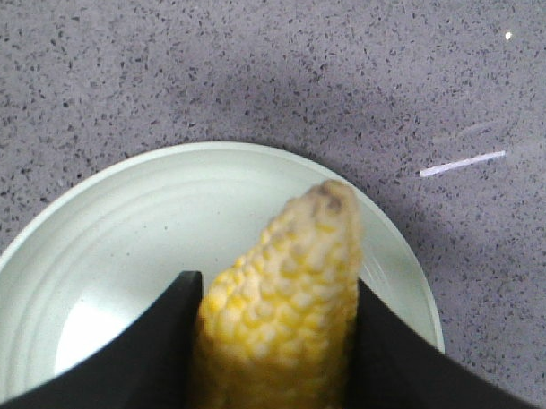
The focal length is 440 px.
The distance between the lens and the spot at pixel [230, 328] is 9.2 centimetres.
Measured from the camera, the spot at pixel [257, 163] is 19.4 centimetres away.
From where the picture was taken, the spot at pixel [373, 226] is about 20.5 centimetres away.
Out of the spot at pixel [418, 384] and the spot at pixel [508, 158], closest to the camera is the spot at pixel [418, 384].
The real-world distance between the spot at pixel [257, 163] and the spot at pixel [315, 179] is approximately 2.6 centimetres.
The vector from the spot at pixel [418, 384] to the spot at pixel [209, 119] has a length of 16.7 centimetres.
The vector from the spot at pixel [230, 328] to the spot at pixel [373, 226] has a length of 12.6 centimetres.
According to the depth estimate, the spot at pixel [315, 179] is 19.7 centimetres from the camera.
